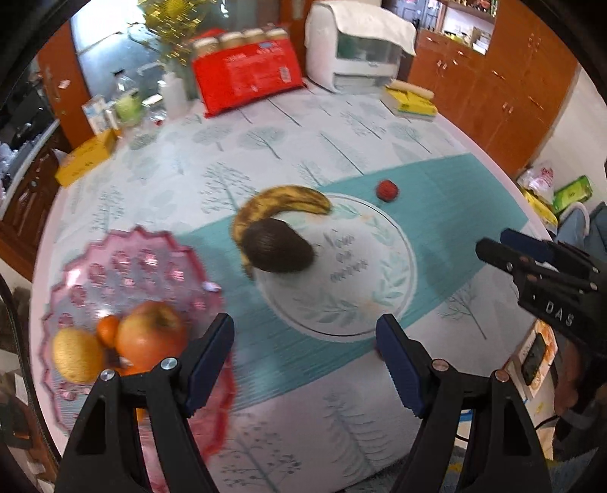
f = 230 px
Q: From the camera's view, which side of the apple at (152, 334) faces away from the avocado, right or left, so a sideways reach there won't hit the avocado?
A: Left
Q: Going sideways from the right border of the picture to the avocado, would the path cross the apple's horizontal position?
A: No
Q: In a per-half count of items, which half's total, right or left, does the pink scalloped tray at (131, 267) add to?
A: Left
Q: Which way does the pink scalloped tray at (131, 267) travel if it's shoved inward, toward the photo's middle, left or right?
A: Right
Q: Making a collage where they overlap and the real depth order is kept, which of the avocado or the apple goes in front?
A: The apple
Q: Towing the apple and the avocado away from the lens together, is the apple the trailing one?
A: Yes
